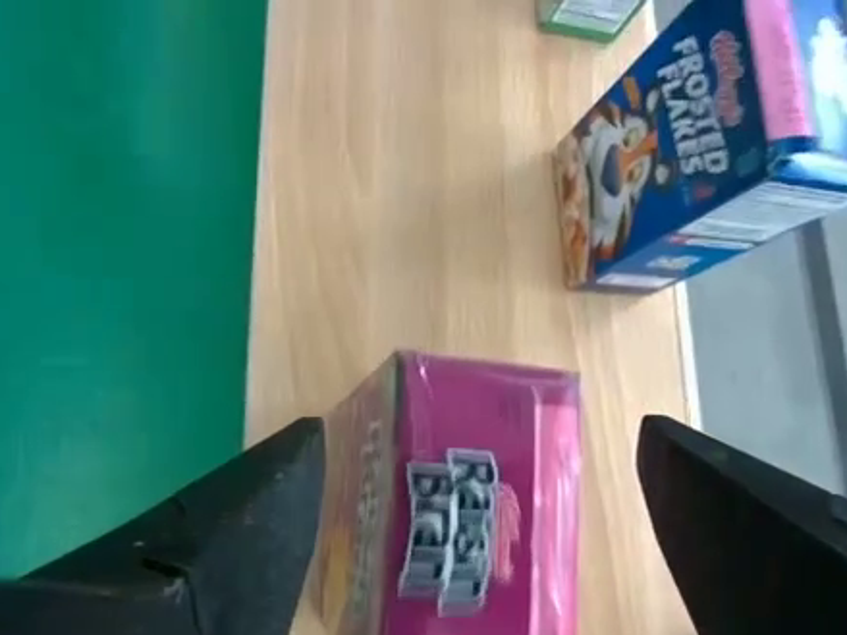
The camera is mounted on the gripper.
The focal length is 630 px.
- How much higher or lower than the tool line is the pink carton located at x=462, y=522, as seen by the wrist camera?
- Down by 0.013 metres.
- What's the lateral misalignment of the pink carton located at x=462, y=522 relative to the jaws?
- Left by 0.006 metres.
